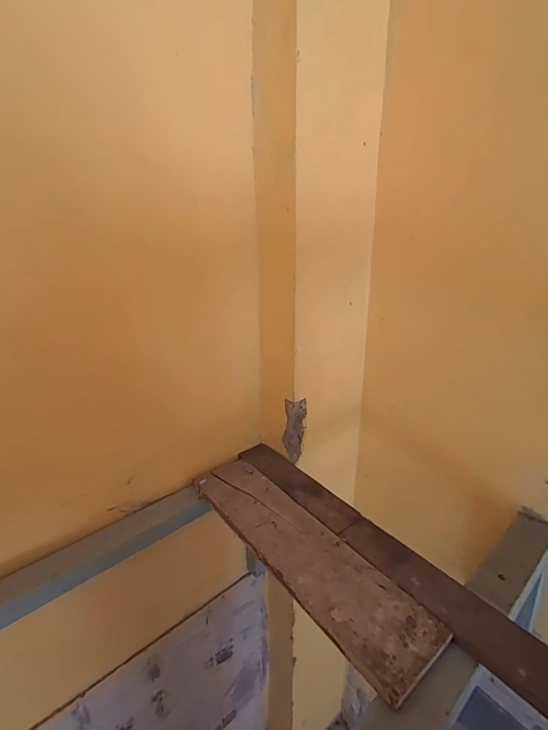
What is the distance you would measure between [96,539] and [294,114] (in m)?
0.806

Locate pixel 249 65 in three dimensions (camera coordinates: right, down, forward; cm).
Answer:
(-4.4, -54.3, 65.7)

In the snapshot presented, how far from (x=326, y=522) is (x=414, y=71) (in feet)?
2.754

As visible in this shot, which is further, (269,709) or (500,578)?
(269,709)

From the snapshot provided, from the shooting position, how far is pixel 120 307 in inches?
27.63

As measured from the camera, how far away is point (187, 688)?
885 millimetres

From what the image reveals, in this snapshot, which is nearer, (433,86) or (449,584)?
(449,584)

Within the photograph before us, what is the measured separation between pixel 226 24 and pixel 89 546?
934mm

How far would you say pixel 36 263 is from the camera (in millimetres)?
573

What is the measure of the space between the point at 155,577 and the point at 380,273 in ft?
3.149

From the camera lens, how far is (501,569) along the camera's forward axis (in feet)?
1.832

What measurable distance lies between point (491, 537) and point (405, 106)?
868 mm

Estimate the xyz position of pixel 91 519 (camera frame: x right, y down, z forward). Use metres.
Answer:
(-0.326, 0.278, 0.650)

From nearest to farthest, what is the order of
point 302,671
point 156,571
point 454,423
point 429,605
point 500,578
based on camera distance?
point 429,605 < point 500,578 < point 454,423 < point 156,571 < point 302,671

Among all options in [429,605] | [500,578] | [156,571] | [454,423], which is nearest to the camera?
[429,605]

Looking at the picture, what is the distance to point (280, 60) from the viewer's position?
61.3 centimetres

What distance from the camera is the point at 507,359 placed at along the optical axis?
0.654m

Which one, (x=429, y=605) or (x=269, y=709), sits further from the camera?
(x=269, y=709)

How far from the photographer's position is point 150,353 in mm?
749

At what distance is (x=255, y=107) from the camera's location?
0.672 meters

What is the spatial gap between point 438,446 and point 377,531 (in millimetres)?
269

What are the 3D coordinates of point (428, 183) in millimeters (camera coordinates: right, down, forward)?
(299, -353, 703)

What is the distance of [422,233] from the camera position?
728mm
